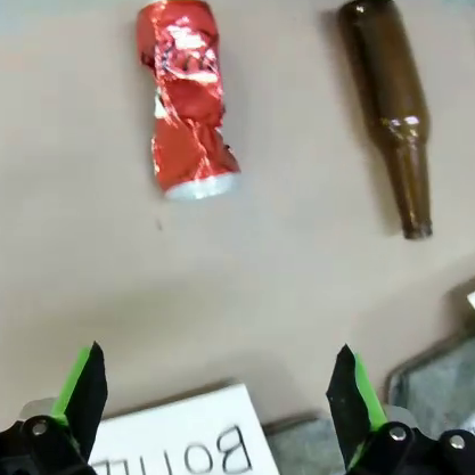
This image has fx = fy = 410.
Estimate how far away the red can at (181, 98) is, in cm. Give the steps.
Real span: about 4.2 cm
Edges: (155, 102), (222, 92)
Apparent span = sqrt((222 - 155)^2 + (102 - 92)^2) = 68 px
Distance = focal length * real span / apparent span = 410 * 4.2 / 68 = 25.3 cm
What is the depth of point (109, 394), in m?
0.298
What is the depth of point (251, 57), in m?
0.287
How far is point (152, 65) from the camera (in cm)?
24.2
